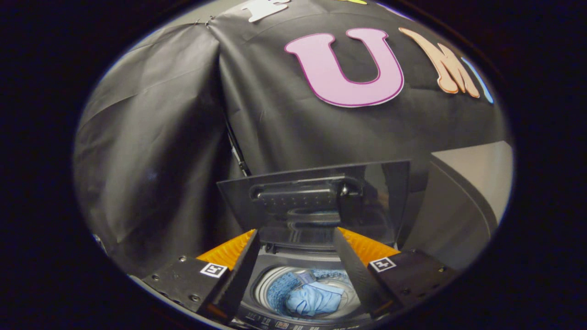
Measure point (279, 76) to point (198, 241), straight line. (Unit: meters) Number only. 0.554
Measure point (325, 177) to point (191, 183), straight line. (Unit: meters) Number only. 0.317
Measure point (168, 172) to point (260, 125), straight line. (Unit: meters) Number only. 0.290
